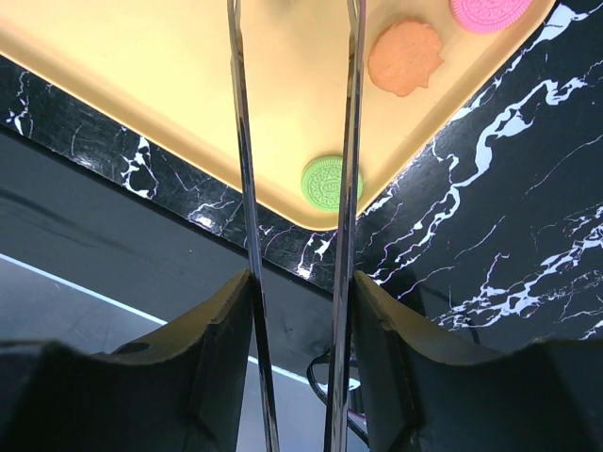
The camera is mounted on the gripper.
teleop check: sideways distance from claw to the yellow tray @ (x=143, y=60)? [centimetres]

left 9.8 centimetres

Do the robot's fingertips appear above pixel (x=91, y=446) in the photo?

yes

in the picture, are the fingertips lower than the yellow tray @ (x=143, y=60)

yes

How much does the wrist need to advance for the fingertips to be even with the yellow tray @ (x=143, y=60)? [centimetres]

14.5 centimetres

